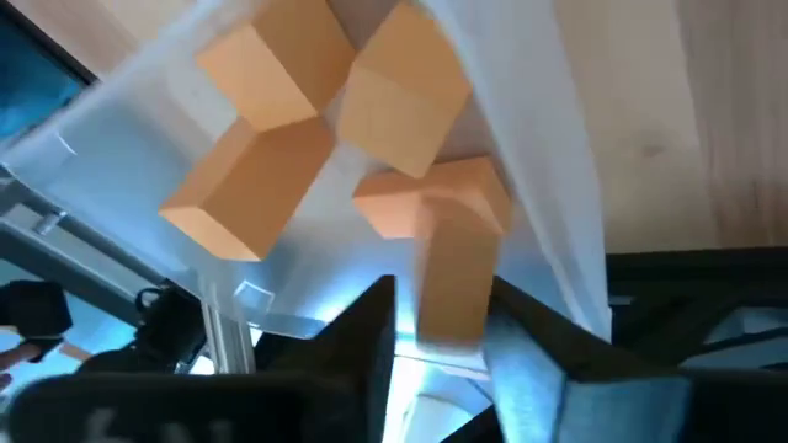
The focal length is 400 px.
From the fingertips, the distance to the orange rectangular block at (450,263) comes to 1.8cm.
